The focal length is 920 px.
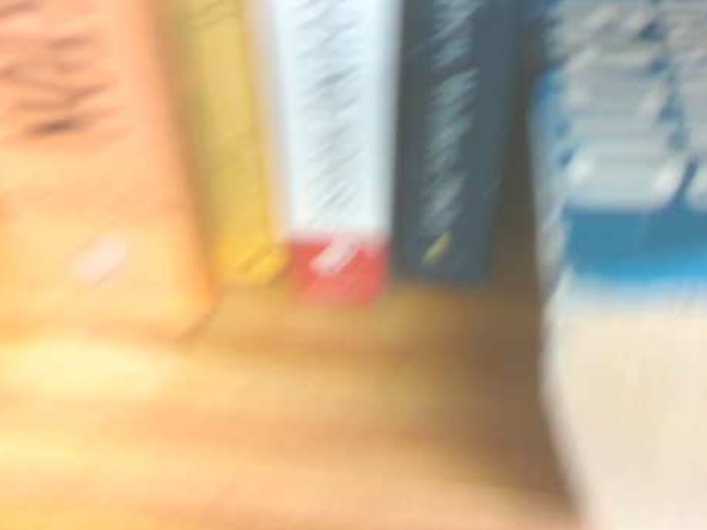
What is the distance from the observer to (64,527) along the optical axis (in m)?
0.179

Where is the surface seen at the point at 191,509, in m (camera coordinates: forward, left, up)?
(0.181, 0.031, -0.047)

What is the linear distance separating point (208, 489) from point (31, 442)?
3.7 cm

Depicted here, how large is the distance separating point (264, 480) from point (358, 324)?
0.130 ft

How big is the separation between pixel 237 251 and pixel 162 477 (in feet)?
0.154

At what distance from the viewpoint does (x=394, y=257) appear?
19.8 cm

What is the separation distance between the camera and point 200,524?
0.588ft

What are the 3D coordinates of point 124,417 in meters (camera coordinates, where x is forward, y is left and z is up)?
(0.190, 0.046, -0.031)

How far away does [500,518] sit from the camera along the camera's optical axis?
7.13 inches

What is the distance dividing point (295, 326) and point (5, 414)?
60 millimetres

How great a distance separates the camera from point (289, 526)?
179 millimetres

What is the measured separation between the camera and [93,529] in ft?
0.585

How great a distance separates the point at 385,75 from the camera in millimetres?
157

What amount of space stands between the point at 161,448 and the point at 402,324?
0.057 m

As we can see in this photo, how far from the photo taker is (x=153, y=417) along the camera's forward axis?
19.0 cm

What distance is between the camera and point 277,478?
18.4 centimetres

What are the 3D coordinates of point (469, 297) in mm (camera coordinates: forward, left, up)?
(210, -26, -7)

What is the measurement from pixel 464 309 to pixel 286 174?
57mm
